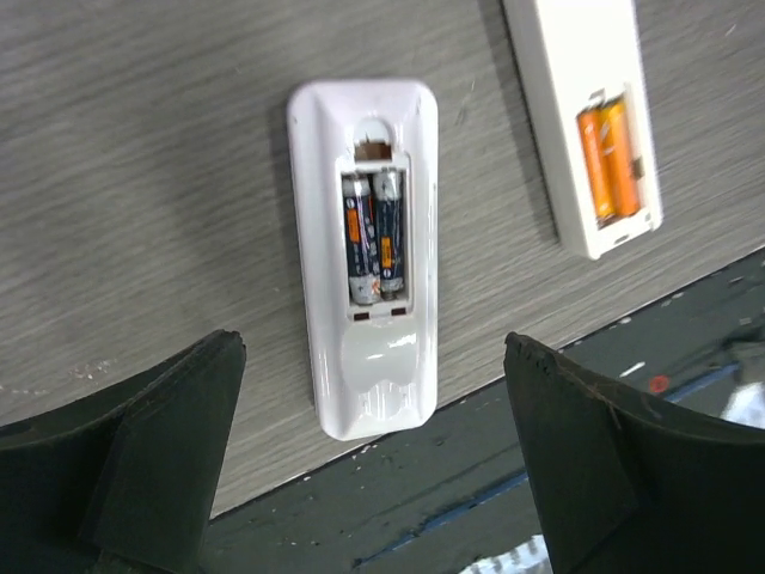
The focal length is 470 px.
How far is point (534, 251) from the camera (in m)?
0.198
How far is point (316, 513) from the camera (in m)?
0.209
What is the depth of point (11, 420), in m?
0.162
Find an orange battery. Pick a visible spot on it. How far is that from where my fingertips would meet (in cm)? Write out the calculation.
Where the fingertips would meet: pixel (373, 347), depth ~ 14.9 cm
Orange battery: pixel (614, 128), depth ~ 16.9 cm
Forward = object depth - fingertip depth = 16.9 - 14.9 = 2.0 cm
Right of the fingertips ~ 8.7 cm
Down from the fingertips ~ -7.7 cm
Straight-line distance = sqrt(forward**2 + right**2 + down**2) = sqrt(2.0**2 + 8.7**2 + (-7.7)**2) = 11.8 cm
